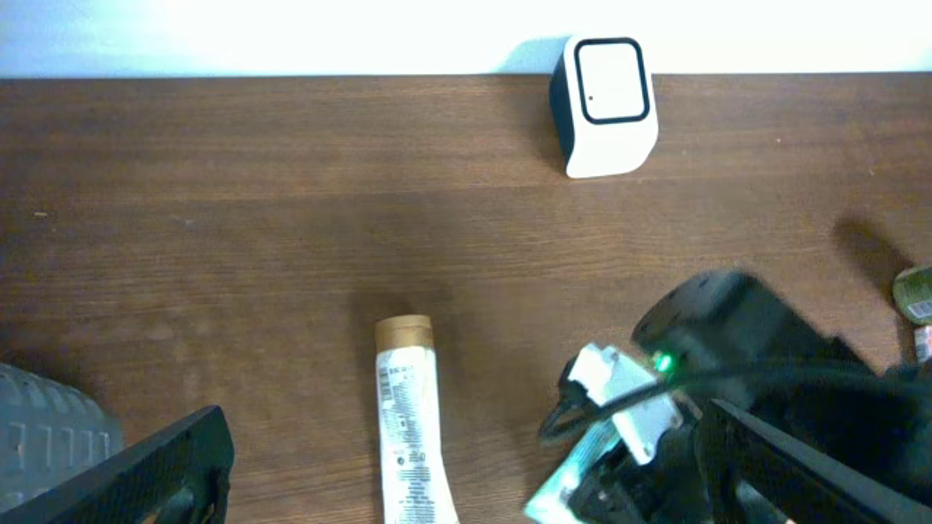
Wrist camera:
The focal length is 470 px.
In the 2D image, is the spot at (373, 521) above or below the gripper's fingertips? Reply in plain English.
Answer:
In the 2D image, the spot at (373, 521) is below the gripper's fingertips.
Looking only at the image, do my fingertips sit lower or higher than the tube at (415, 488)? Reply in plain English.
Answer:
The fingertips are higher in the image.
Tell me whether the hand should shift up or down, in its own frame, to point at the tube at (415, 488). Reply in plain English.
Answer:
To aim directly at the tube at (415, 488), the end effector must shift, in its own frame, down.
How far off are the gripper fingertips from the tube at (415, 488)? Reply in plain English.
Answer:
The tube at (415, 488) is located 289 mm from the end effector's fingertips.
